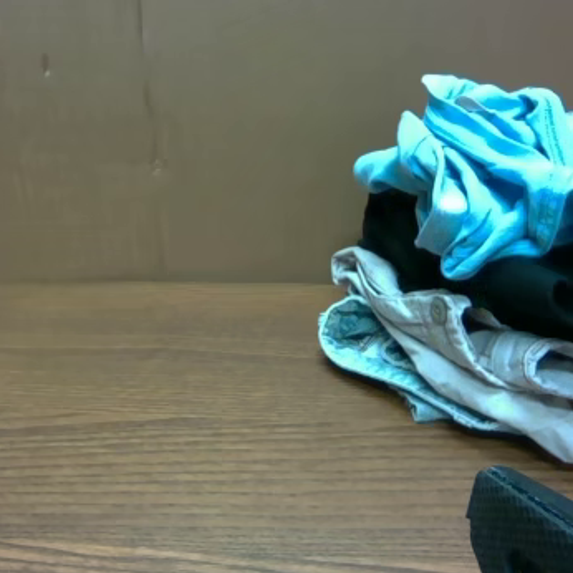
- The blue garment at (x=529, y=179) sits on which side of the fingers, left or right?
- right
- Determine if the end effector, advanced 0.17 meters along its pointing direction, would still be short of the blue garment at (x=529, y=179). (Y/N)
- Y
